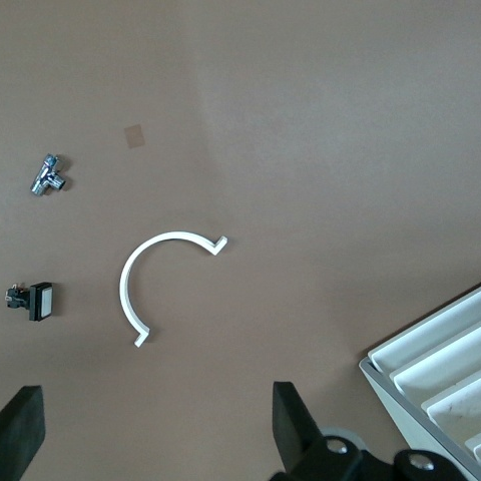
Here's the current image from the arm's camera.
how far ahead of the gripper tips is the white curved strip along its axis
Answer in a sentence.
Along where the gripper points, the separation between its tips and the white curved strip is 38.4 centimeters.
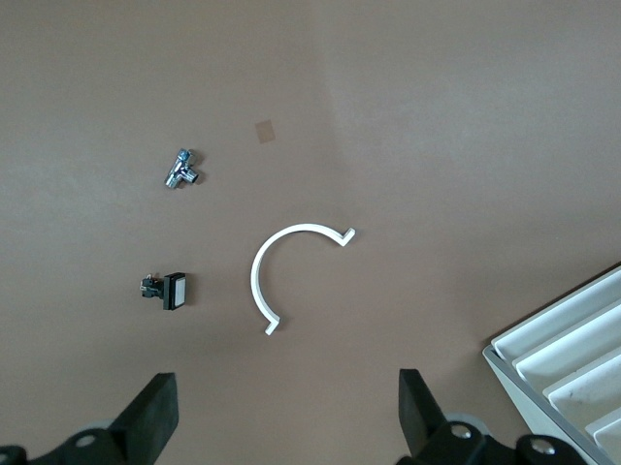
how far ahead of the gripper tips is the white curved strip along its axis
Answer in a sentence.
Along where the gripper points, the separation between its tips and the white curved strip is 37.4 centimeters.
